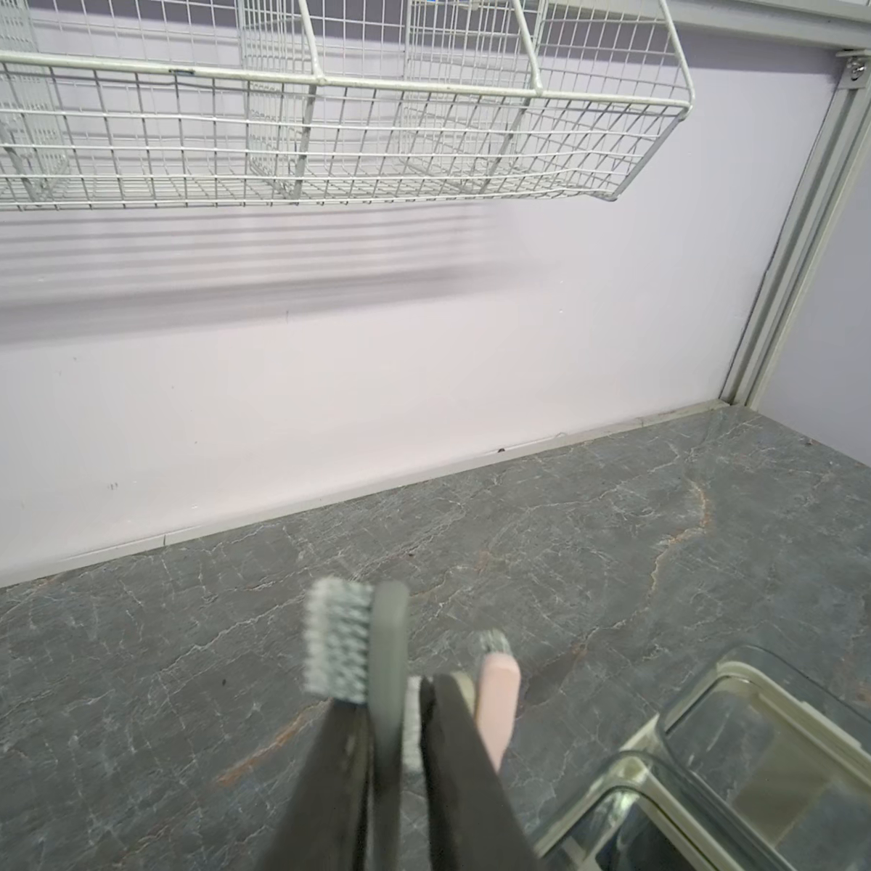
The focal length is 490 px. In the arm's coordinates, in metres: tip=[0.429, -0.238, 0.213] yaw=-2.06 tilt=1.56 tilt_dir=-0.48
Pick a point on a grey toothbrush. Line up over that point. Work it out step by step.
Grey toothbrush: pixel (358, 615)
Where the gripper would land: (387, 706)
Error right in the image ≈ -0.005 m
Error up in the image ≈ -0.001 m
Image right, in the arm's axes = (cos(yaw), sin(yaw)) = (cos(-2.06), sin(-2.06)) = (-0.470, -0.883)
Image up, in the arm's axes = (-sin(yaw), cos(yaw)) = (0.883, -0.470)
Move = error right × image right + error up × image up = -0.005 × (-0.470, -0.883) + (-0.001) × (0.883, -0.470) = (0.001, 0.005) m
New position = tip + move = (0.429, -0.238) + (0.001, 0.005) = (0.430, -0.233) m
Length of the move = √(0.001² + 0.005²) = 0.005 m
Lined up to begin with (within 0.02 m)? 0.005 < 0.02, so yes
